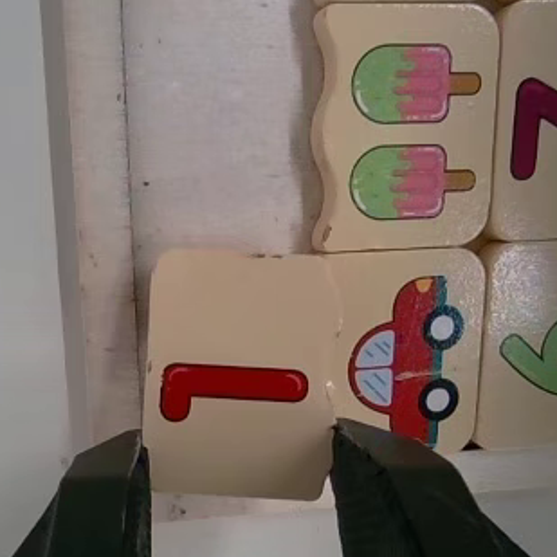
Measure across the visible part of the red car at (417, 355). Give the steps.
Actual span ≈ 2.1 cm
Edges: (384, 413), (448, 303)
Span in pixels = √((448 - 384)² + (413 - 303)²) = 127 px
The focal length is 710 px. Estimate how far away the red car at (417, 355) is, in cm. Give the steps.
Distance from the camera = focal length × actual span / span in pixels = 710 × 2.1 / 127 = 11.7 cm
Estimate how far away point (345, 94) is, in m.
0.10
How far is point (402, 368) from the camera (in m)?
0.12
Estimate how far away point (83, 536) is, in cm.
7.1
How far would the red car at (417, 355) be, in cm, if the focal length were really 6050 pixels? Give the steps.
Distance from the camera = focal length × actual span / span in pixels = 6050 × 2.1 / 127 = 100.0 cm
